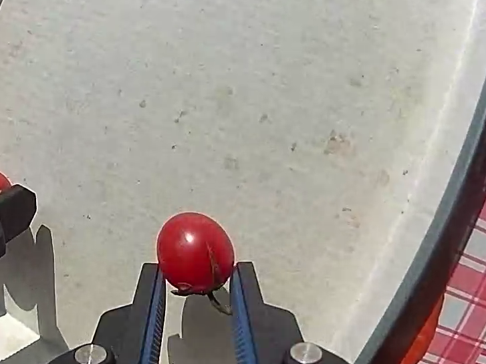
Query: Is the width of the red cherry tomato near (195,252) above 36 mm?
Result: no
